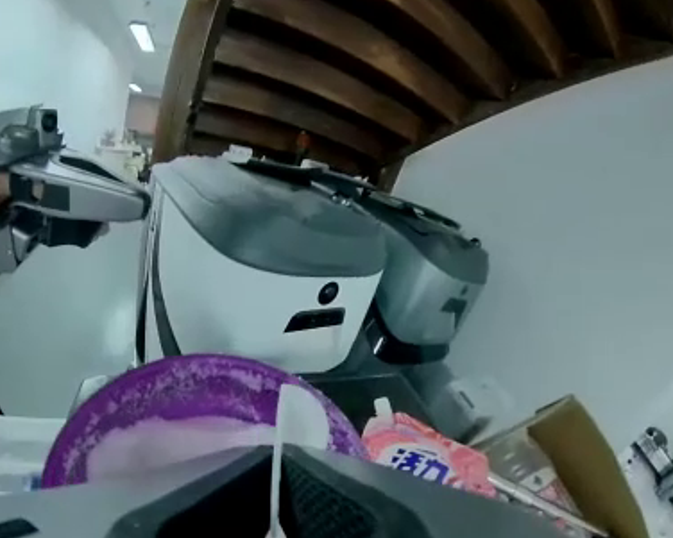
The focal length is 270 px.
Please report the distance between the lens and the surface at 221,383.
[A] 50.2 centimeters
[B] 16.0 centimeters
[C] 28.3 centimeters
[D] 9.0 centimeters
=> [B]
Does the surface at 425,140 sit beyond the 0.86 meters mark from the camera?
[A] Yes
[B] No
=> [A]
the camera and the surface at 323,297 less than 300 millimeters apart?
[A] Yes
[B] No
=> [B]
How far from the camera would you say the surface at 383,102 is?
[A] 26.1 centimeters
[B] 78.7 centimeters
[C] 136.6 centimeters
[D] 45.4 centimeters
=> [C]
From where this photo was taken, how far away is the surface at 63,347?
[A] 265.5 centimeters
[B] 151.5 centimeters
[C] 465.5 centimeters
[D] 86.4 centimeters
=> [D]
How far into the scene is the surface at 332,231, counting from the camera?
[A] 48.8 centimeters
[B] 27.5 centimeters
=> [A]
